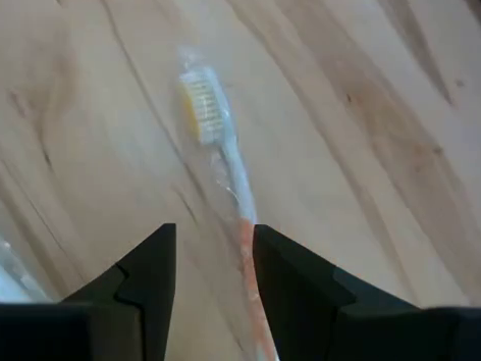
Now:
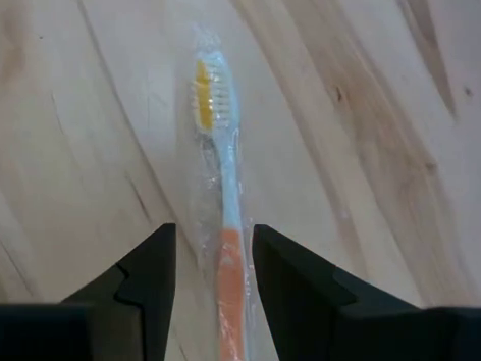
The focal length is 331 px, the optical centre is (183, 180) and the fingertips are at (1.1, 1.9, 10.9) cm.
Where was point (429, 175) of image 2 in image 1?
[437, 158]
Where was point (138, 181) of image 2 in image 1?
[183, 191]
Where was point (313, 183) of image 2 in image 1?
[335, 175]
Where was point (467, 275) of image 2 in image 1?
out of view
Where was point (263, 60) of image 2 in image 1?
[278, 74]
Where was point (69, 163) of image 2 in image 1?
[122, 179]
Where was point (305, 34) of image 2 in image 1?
[312, 48]
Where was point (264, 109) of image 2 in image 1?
[284, 115]
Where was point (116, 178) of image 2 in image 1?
[164, 189]
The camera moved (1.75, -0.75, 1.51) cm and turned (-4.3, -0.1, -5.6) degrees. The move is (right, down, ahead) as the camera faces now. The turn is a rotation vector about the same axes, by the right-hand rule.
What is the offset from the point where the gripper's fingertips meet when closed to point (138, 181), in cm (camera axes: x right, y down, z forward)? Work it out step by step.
In image 1: (183, 191)
Lens distortion: small
Without the rotation = (183, 191) rotated by (4.3, 0.1, 5.6) degrees = (184, 166)
Parallax in x = 184 - 138 = 46 px
Pixels from centre = 184 - 183 = 1 px
Depth = (focal length * move right - pixels from centre * move ahead) / parallax = (331 * 1.75 - 1 * 1.51) / 46 = (579.25 - 1.51) / 46 = 577.74 / 46 = 12.6 cm
Right of the camera = (x - centre x) * depth / focal length = (138 - 183) * 12.6 / 331 = -1.7 cm
Down from the camera = (y - centre y) * depth / focal length = (181 - 180) * 12.6 / 331 = 0.0 cm
Offset = (right, down, depth) - fingertips = (-1.7, 0.0, 12.6) - (1.1, 1.9, 10.9) = (-2.8, -1.9, 1.7) cm
Between the fingers? no
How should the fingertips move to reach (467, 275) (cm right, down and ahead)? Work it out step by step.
In image 1: out of view, so can't triangulate
Depth by eye ~ 14.1 cm
Right of the camera ~ 12.3 cm
Down from the camera ~ 4.1 cm
Offset = (right, down, depth) - fingertips = (12.3, 4.1, 14.1) - (1.1, 1.9, 10.9) = (11.2, 2.2, 3.2) cm
Between the fingers? no
